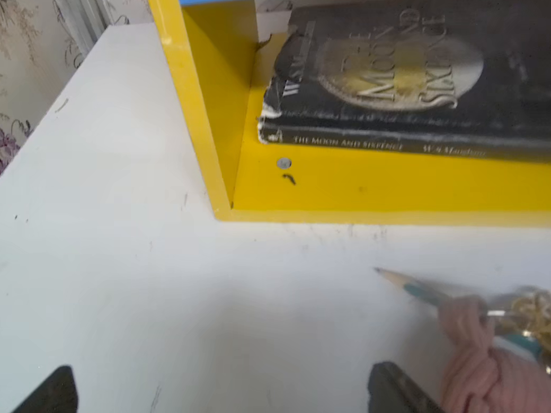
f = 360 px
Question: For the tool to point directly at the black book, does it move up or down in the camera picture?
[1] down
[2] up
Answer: [2] up

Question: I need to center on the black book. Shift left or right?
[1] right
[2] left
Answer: [1] right

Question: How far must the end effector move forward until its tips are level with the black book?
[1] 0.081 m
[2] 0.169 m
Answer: [2] 0.169 m

